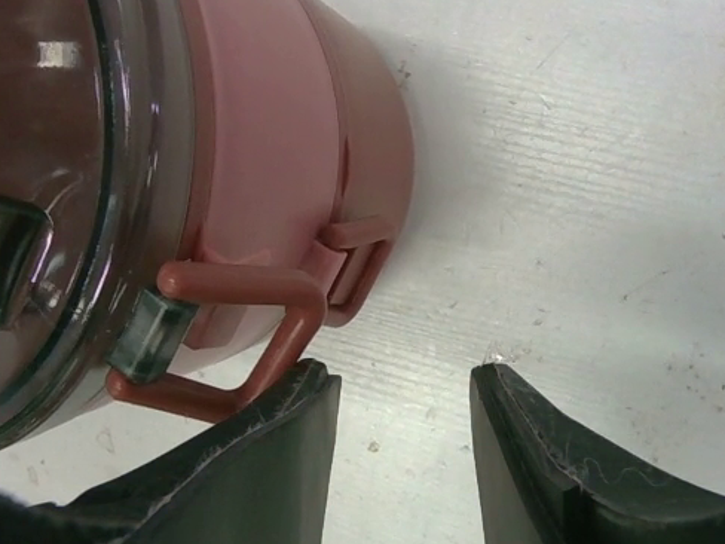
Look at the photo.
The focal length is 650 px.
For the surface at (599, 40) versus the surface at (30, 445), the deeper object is the surface at (30, 445).
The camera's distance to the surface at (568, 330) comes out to 262 millimetres.
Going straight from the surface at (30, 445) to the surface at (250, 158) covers 311 millimetres.
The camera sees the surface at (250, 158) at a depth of 143 millimetres.
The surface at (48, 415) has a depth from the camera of 131 millimetres.
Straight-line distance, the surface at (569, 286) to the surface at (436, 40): 117 millimetres.
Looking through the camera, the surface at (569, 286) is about 261 millimetres away.
